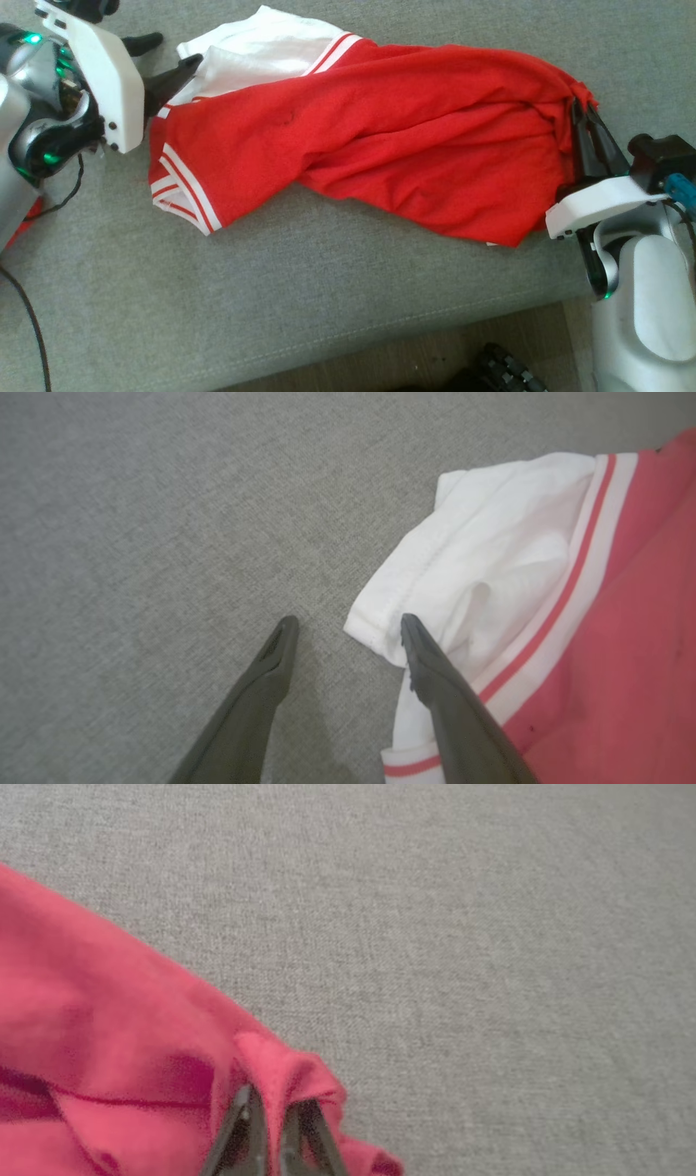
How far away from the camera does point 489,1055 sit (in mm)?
149

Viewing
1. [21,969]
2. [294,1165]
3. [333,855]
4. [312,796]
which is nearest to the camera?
[294,1165]

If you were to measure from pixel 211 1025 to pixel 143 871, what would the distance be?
0.265 ft

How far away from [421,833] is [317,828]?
4.1 centimetres

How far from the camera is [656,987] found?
18.7 cm

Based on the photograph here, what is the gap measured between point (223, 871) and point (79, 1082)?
0.096 meters

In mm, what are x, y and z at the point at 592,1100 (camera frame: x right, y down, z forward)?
(63, 32, 147)

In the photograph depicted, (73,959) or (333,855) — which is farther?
(333,855)

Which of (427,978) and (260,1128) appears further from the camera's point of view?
(427,978)

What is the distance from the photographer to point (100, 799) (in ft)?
0.625

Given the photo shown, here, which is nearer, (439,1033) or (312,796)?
(439,1033)

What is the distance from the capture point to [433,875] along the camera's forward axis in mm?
202

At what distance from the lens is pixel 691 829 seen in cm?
29.1

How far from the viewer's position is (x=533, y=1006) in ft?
0.545

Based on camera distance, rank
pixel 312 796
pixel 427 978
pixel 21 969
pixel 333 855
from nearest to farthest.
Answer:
pixel 21 969 → pixel 427 978 → pixel 333 855 → pixel 312 796

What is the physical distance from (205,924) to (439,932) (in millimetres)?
74

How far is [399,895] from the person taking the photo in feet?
0.619

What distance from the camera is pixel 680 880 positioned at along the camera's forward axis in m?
0.244

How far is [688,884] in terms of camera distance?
0.797ft

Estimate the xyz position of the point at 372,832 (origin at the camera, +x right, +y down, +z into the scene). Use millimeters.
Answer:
(8, -54, 214)

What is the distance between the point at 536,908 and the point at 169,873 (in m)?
0.125

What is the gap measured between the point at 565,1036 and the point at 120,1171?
12.6 cm

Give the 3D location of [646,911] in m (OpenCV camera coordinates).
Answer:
(0.109, -0.024, 0.218)
